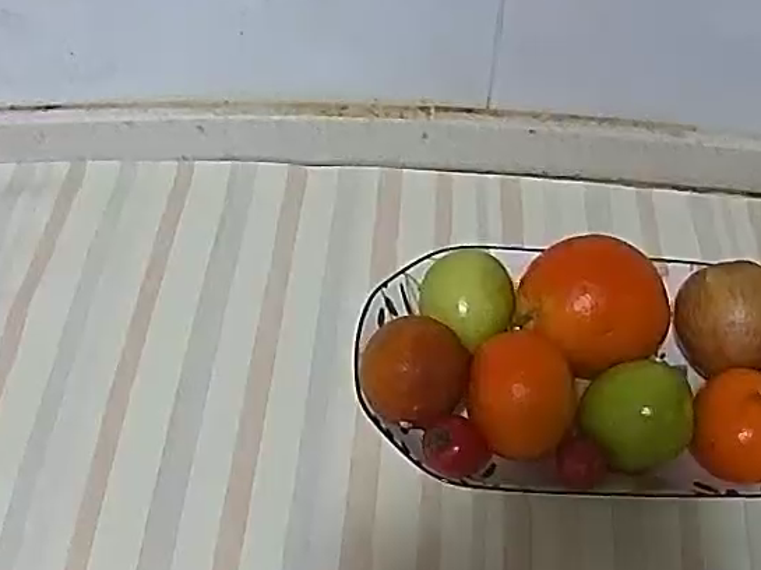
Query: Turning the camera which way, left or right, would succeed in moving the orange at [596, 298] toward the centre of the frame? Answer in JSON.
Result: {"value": "right"}
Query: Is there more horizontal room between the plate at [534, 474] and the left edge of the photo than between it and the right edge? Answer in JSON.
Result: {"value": "yes"}
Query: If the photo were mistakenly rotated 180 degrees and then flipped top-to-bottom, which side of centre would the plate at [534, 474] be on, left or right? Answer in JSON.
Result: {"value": "left"}
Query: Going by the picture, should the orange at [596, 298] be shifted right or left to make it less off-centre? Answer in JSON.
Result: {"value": "left"}
